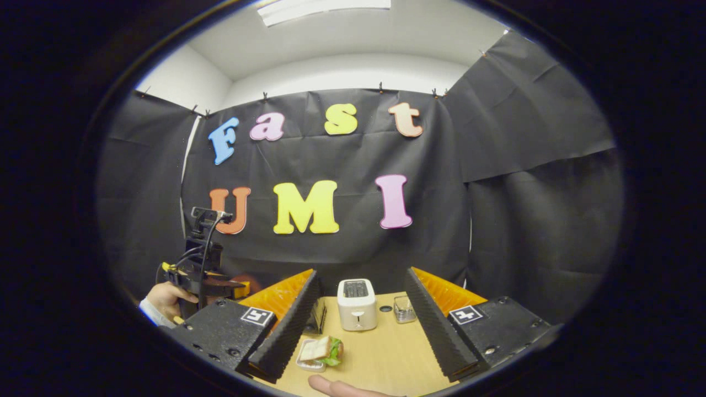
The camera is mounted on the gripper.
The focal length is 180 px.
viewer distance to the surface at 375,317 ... 0.47 metres
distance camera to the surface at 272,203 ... 0.90 metres
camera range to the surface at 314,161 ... 0.92 metres
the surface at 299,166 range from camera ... 0.92 metres
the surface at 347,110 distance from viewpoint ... 0.94 metres
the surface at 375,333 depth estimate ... 0.44 metres
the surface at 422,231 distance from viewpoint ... 0.88 metres
